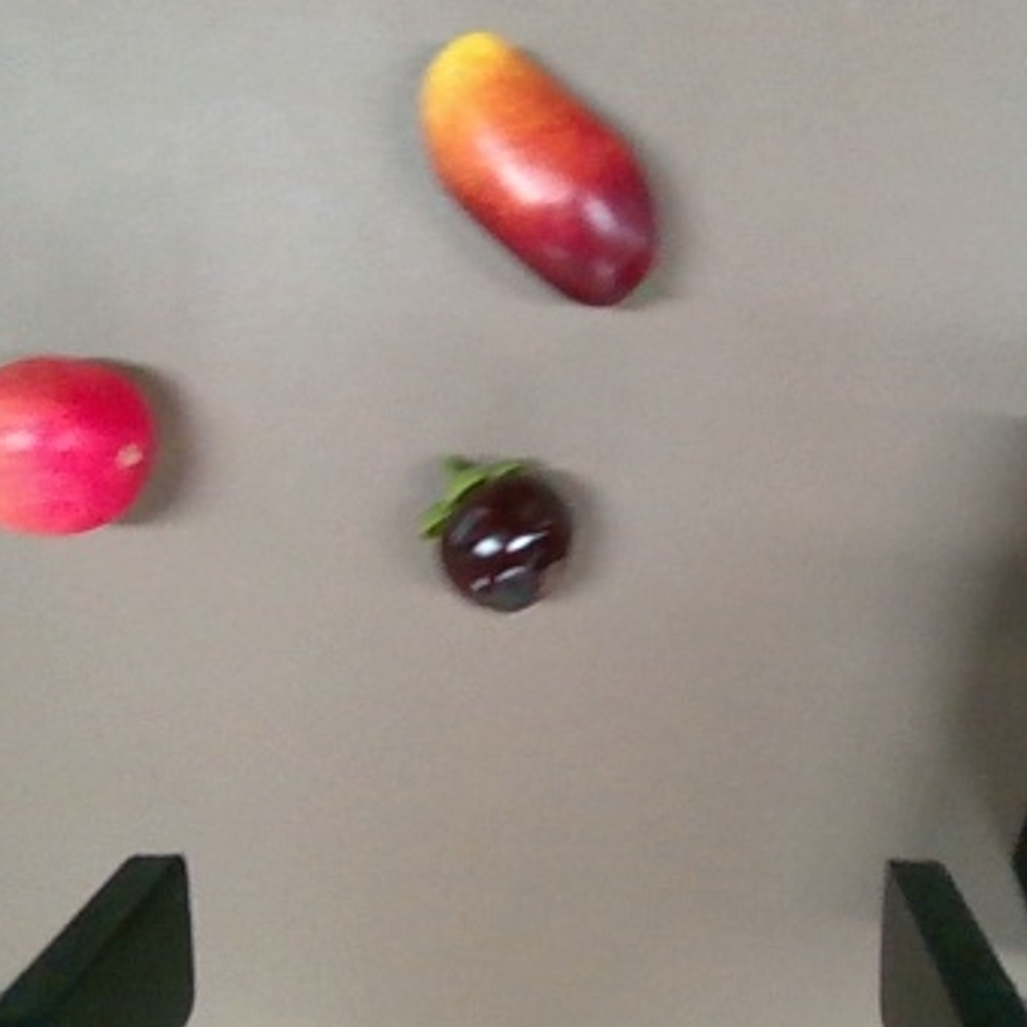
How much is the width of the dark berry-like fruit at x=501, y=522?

6.0cm

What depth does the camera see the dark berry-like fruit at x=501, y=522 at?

48.6cm

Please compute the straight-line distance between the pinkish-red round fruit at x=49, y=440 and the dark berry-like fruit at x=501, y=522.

18.4cm

